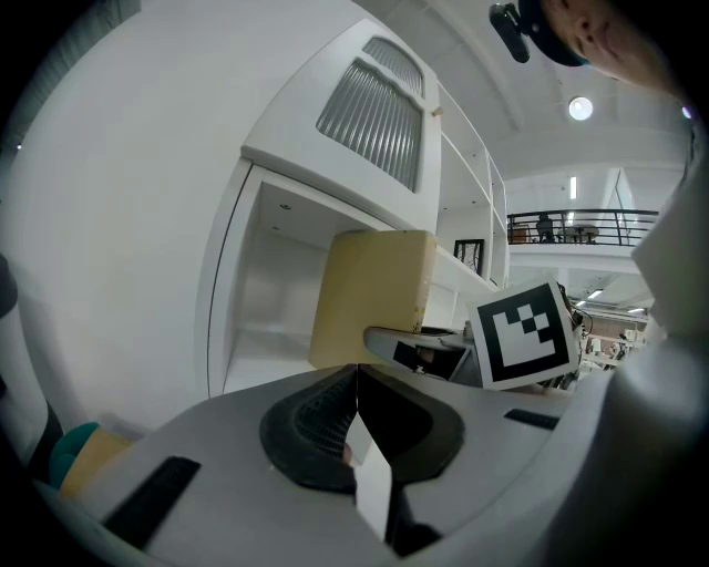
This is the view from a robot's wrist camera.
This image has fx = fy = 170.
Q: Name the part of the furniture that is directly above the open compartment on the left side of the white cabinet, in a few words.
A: a door with ribbed glass
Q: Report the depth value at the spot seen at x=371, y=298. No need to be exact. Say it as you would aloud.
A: two hundred one millimetres
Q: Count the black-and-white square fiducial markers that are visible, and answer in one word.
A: one
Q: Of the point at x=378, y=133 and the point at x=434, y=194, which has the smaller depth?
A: the point at x=378, y=133
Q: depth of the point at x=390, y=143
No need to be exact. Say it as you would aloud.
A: two hundred eleven millimetres
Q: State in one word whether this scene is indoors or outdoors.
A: indoors
